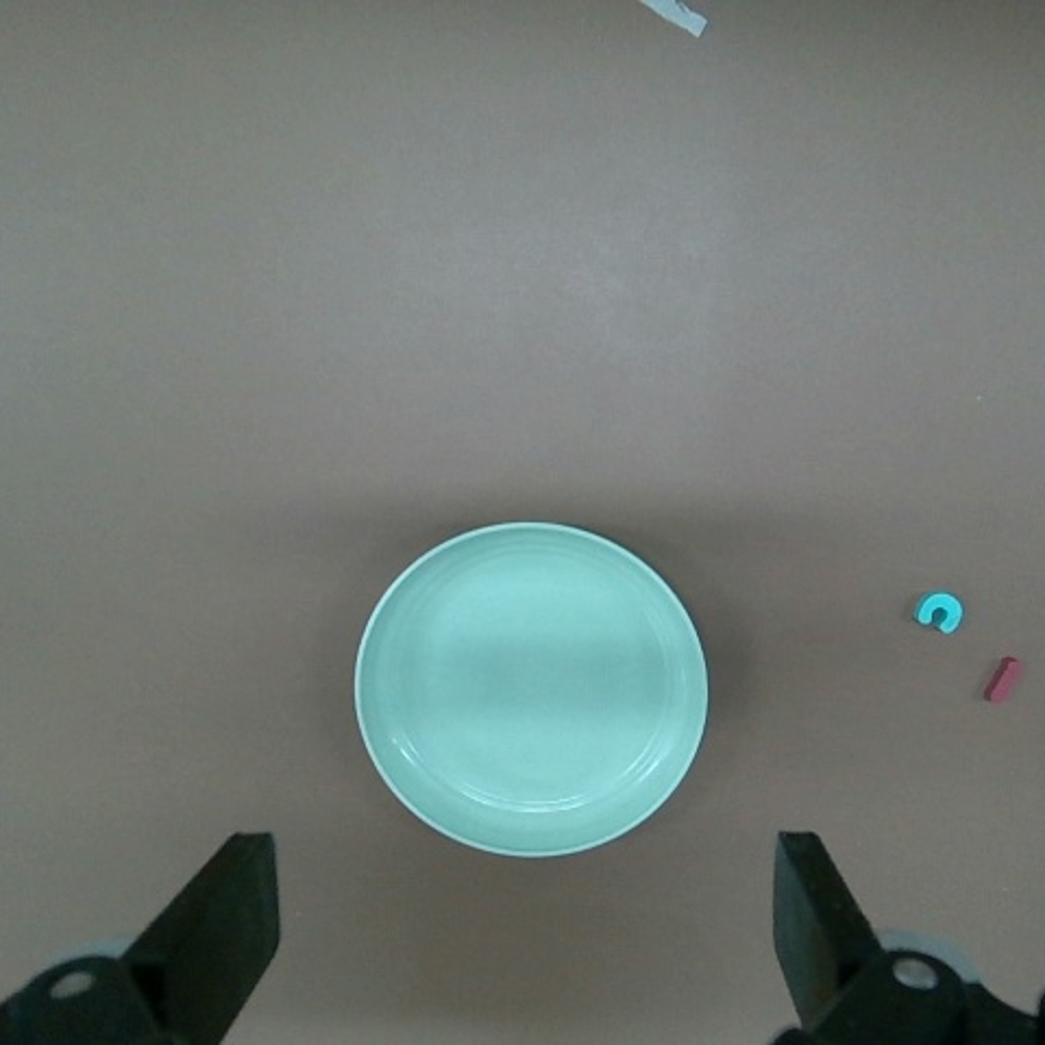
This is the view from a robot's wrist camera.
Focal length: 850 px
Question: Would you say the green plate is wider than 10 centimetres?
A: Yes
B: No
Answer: A

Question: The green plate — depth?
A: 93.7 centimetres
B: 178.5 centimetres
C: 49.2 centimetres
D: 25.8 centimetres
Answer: C

